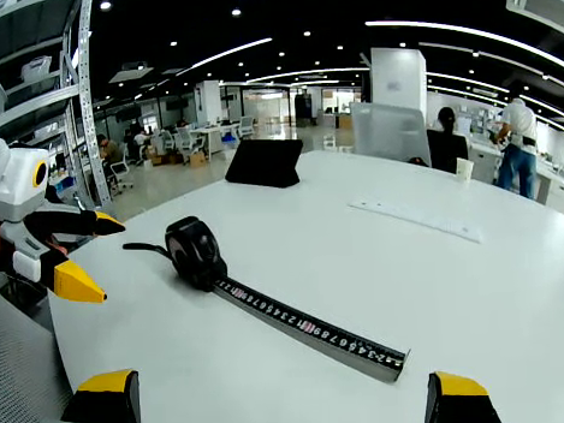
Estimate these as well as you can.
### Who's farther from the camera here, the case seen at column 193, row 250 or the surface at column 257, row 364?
The case seen at column 193, row 250.

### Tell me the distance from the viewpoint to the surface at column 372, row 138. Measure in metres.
1.171 metres.

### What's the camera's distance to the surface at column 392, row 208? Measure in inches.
20.0 inches.

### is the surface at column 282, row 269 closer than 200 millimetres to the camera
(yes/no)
No.

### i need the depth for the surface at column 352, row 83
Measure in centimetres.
526.4 centimetres.

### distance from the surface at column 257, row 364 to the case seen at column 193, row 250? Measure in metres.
0.156 metres.

